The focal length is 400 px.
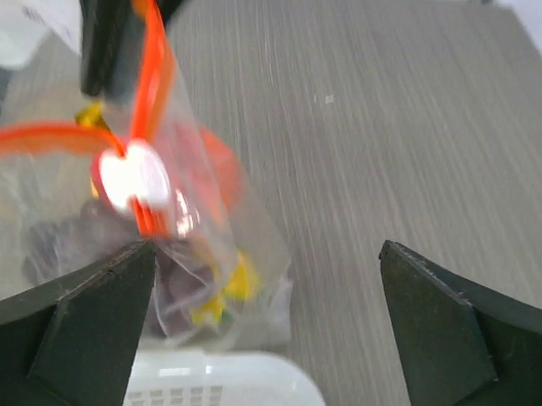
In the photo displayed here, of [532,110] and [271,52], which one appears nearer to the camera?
[271,52]

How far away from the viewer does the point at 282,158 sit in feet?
1.35

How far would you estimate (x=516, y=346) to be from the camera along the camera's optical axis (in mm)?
70

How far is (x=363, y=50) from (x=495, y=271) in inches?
12.44

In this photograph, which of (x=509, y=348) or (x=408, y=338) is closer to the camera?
(x=509, y=348)

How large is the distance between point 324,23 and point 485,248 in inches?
13.88

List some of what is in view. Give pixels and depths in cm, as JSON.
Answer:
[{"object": "slider", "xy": [132, 178], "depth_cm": 9.3}]

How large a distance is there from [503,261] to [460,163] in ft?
0.39

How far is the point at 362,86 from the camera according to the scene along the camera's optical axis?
0.49 m

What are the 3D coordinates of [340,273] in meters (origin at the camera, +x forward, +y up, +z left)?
(0.357, -0.063, -0.062)

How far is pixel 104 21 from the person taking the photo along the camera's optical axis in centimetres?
12.0

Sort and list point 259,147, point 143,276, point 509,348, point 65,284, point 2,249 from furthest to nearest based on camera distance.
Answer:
point 259,147 > point 2,249 > point 143,276 > point 65,284 > point 509,348

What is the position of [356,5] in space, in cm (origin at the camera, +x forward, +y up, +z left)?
(57.9, 28.6, -12.4)

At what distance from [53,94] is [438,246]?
0.41 metres

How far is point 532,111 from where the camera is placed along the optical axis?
1.743 feet

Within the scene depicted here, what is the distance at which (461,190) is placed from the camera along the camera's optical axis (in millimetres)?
435

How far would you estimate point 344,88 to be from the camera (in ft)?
1.58

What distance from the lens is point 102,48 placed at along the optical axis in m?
0.13
